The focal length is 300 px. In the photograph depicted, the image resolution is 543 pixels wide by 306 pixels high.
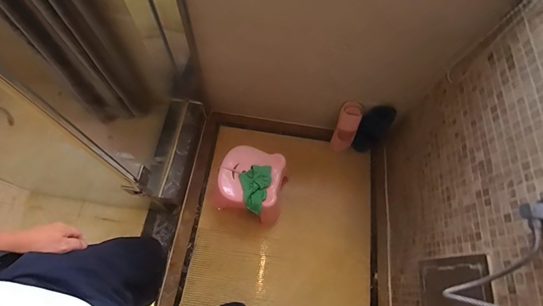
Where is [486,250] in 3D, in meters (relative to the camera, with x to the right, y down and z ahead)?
(0.583, 0.265, 0.813)

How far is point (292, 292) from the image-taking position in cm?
125.7

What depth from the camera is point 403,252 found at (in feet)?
4.058

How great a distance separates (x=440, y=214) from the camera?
3.384ft

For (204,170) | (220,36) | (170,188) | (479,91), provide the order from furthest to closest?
(204,170), (170,188), (220,36), (479,91)

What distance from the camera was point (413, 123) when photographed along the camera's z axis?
4.260 ft

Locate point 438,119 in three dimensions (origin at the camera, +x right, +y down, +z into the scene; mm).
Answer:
(640, -127, 1144)

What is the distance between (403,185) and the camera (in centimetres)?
130.0

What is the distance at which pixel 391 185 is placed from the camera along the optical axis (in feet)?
4.573

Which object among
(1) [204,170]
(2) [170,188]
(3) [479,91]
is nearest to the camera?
(3) [479,91]

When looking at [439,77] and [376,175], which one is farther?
[376,175]

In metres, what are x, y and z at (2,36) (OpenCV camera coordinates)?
(-1.154, -0.497, 1.282)

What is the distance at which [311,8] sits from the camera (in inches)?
40.89

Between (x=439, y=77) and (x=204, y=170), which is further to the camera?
(x=204, y=170)

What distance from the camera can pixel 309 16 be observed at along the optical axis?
1082 mm

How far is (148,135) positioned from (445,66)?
1.372 metres

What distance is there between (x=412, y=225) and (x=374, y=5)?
833 mm

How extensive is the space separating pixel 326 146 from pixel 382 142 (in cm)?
27.7

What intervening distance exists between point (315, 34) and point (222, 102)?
1.854ft

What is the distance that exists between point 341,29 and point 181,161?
84.9 cm

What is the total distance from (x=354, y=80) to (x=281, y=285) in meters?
0.956

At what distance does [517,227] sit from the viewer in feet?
2.387

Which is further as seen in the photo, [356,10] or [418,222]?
[418,222]
